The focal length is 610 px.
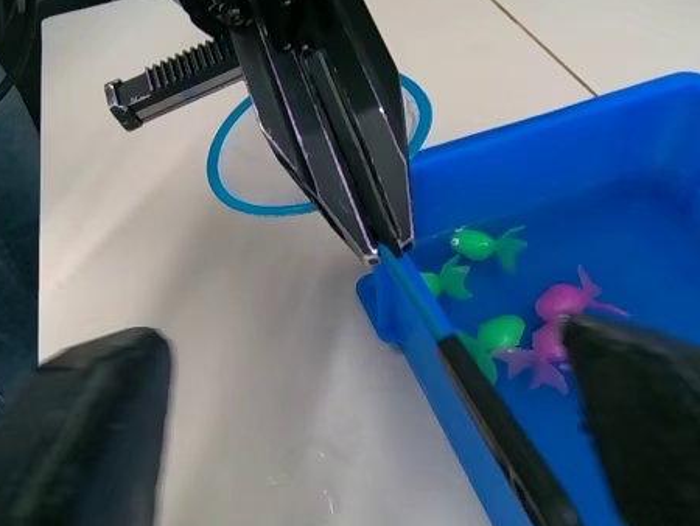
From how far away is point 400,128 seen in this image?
0.151 m

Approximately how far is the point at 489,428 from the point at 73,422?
0.074 m

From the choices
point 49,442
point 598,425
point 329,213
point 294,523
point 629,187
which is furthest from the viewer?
point 629,187

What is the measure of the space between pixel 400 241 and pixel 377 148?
2.4cm

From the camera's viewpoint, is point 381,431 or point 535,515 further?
point 381,431

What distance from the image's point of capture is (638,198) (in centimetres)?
33.9

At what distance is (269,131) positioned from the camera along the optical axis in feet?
0.510

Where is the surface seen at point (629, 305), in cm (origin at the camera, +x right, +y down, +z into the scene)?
(13.3, 2.0, 29.3)

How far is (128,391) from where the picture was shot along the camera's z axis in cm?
7.3

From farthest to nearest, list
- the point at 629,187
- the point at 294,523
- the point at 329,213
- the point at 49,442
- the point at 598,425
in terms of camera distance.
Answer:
the point at 629,187
the point at 294,523
the point at 329,213
the point at 598,425
the point at 49,442

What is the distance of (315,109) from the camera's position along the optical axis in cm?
15.3

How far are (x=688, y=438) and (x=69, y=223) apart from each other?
396mm

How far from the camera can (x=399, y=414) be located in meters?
0.274

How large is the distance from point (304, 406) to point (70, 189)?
0.248 metres

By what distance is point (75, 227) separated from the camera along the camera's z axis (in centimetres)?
38.9

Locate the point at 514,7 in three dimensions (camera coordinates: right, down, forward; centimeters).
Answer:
(14.0, -21.9, 53.1)

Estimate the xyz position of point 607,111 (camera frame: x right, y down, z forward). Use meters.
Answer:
(0.127, -0.075, 0.306)

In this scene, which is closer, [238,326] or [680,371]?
[680,371]

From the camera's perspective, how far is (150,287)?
345 mm

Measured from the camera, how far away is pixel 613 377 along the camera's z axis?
83 millimetres

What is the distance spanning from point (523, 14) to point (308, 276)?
1.086 feet

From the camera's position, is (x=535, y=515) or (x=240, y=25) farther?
(x=240, y=25)

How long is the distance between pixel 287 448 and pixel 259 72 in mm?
172
